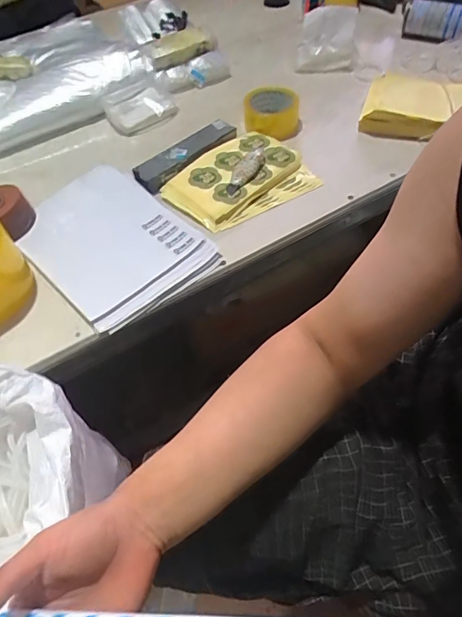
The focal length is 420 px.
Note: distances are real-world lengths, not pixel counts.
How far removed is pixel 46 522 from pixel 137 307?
0.281m

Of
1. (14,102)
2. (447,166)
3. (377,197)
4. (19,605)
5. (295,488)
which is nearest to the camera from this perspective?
(447,166)

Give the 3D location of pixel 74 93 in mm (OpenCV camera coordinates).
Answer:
(-314, -430, 846)

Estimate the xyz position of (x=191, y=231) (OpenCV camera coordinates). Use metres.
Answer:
(-0.059, -0.116, 0.634)

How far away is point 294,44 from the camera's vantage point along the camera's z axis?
1047 millimetres

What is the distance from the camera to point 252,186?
0.684m

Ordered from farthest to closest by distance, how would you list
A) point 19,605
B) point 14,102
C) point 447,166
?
point 14,102 > point 19,605 > point 447,166

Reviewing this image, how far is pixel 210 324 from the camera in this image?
0.941m

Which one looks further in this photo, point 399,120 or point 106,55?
point 106,55

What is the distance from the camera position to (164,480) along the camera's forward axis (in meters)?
0.336

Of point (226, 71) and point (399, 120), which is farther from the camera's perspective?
point (226, 71)

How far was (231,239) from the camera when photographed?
63.9cm

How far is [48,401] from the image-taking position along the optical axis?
399mm

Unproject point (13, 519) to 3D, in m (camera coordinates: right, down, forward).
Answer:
(-0.217, 0.209, 0.420)

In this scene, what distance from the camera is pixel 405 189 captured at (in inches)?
12.05

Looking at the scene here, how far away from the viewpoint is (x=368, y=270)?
0.339 meters

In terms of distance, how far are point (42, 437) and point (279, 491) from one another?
0.233 metres

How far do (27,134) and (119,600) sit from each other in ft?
2.671

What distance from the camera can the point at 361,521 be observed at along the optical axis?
0.453 metres

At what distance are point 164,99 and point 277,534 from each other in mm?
784

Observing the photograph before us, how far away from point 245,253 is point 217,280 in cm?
5.8

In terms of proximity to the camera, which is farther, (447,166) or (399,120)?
(399,120)

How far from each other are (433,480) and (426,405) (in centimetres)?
7.7
